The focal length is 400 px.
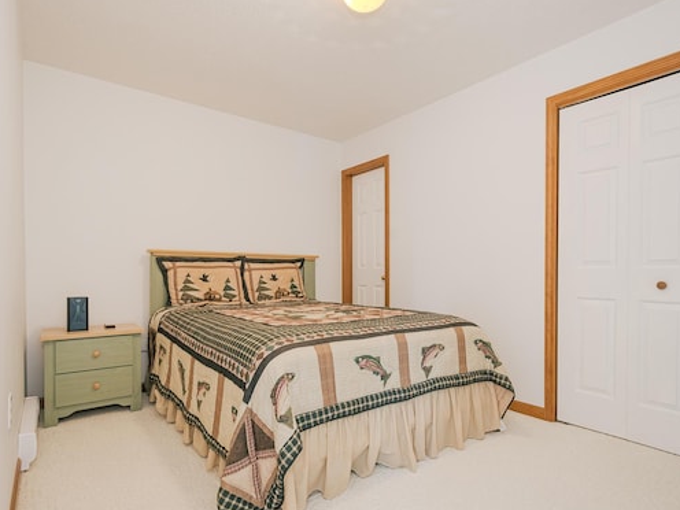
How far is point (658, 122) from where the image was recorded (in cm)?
223

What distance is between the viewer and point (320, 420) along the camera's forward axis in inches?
66.8

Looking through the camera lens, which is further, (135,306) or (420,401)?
(135,306)

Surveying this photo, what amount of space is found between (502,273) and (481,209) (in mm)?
531

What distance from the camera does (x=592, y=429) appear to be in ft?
7.96

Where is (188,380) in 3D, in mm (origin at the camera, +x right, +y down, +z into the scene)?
(-856, 712, 2273)

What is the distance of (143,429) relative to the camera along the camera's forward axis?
246 centimetres

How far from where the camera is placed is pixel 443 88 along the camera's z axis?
3.29 meters

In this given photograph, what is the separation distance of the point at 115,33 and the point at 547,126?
9.33 ft

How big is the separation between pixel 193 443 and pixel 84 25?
2538mm

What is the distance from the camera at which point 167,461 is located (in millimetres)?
2039

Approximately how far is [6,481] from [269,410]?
934 mm

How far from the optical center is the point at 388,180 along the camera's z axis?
157 inches

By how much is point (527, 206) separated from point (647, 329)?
41.3 inches

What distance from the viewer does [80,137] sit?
3.13m

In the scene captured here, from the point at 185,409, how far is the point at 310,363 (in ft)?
3.29

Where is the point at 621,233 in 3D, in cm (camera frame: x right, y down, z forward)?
(167, -12, 236)

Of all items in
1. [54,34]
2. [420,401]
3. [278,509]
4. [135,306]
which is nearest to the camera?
[278,509]

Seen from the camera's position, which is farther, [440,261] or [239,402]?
[440,261]

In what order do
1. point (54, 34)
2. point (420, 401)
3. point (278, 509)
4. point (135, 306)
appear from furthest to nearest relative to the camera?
1. point (135, 306)
2. point (54, 34)
3. point (420, 401)
4. point (278, 509)

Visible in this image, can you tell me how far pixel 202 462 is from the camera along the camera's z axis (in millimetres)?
2021

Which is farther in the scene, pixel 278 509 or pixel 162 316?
pixel 162 316

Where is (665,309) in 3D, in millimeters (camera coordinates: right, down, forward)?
(1794, 300, 2178)
